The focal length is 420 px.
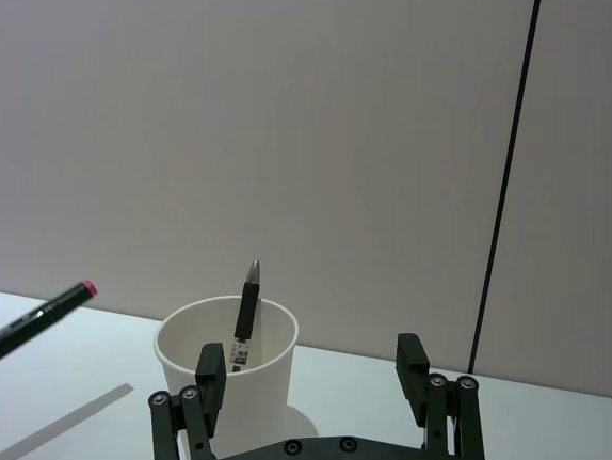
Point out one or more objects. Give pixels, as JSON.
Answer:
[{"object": "white paper cup", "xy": [226, 373]}]

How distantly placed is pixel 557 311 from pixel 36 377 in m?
0.462

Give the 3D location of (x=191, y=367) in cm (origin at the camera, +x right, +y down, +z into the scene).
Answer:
(-7.7, 9.2, 28.0)

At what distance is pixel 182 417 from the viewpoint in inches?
5.29

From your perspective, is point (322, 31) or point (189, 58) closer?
point (322, 31)

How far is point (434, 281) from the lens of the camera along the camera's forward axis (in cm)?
36.6

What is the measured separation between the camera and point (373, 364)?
0.399 m

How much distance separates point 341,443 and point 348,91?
0.283 metres

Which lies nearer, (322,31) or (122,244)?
(322,31)

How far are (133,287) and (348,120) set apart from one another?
0.303 meters

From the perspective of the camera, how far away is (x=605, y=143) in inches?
11.53

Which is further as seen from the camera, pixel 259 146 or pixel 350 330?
pixel 350 330

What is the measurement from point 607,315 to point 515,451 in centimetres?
13.0

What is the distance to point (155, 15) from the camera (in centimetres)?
35.5

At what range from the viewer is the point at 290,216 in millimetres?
385

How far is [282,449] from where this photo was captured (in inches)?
3.90

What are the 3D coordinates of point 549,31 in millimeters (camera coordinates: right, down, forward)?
(163, -133, 280)

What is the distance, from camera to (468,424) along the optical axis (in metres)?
0.121
